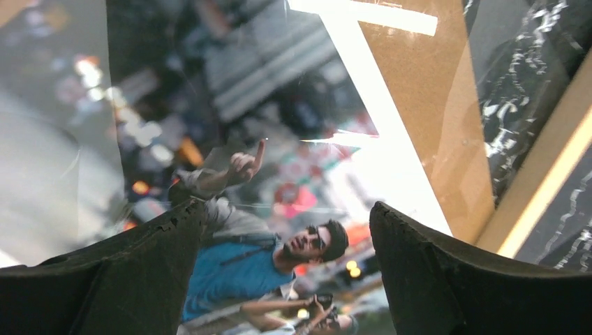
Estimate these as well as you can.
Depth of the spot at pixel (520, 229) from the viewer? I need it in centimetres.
21.9 cm
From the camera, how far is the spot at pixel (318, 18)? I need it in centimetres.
16.5 cm
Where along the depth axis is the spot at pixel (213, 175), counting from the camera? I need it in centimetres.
20.1 cm
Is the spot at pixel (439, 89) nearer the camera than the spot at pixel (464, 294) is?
No
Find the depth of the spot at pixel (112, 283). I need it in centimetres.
7.4 cm
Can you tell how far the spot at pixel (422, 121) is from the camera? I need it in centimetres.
19.8 cm
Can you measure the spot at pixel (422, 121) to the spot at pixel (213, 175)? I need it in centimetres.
14.3 cm
